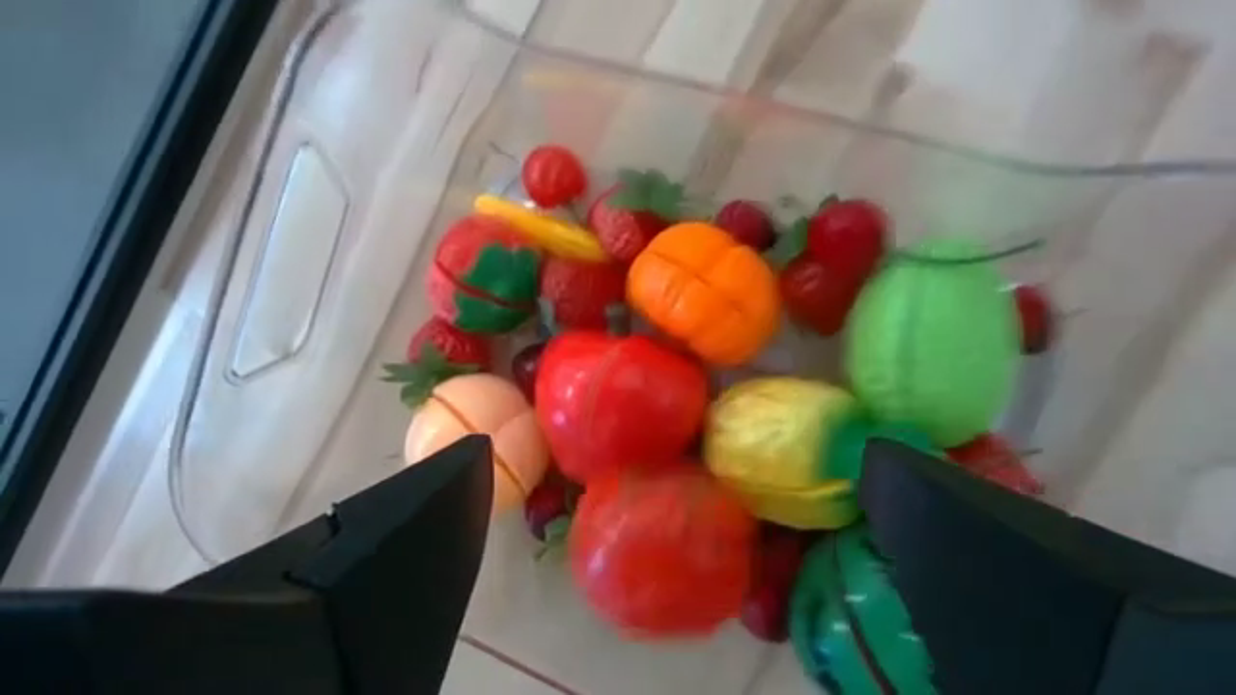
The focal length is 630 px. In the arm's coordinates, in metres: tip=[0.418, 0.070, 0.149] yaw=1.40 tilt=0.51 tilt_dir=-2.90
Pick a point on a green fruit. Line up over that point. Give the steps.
Green fruit: at (933, 329)
Where the gripper would land: (719, 446)
Error right in the image ~ 0.064 m
Error up in the image ~ 0.035 m
Image right, in the arm's axes = (cos(yaw), sin(yaw)) = (cos(1.40), sin(1.40)) = (0.170, 0.985)
Image up, in the arm's axes = (-sin(yaw), cos(yaw)) = (-0.985, 0.170)
Move = error right * image right + error up * image up = 0.064 * (0.170, 0.985) + 0.035 * (-0.985, 0.170) = (-0.024, 0.069) m
Goal = tip + move = (0.418, 0.070) + (-0.024, 0.069) = (0.394, 0.139) m
Distance to move = sqrt((-0.024)**2 + 0.069**2) = 0.073 m
Lined up already (within 0.02 m)? 0.073 >= 0.02, so no
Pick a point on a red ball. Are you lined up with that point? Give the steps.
Red ball: at (663, 528)
Where the gripper would land: (719, 446)
Error right in the image ~ -0.015 m
Error up in the image ~ -0.023 m
Image right, in the arm's axes = (cos(yaw), sin(yaw)) = (cos(1.40), sin(1.40)) = (0.170, 0.985)
Image up, in the arm's axes = (-sin(yaw), cos(yaw)) = (-0.985, 0.170)
Move = error right * image right + error up * image up = -0.015 * (0.170, 0.985) + (-0.023) * (-0.985, 0.170) = (0.020, -0.019) m
Goal = tip + move = (0.418, 0.070) + (0.020, -0.019) = (0.438, 0.051) m
Distance to move = sqrt(0.020**2 + (-0.019)**2) = 0.028 m
Lined up (within 0.02 m)? 0.028 >= 0.02, so no
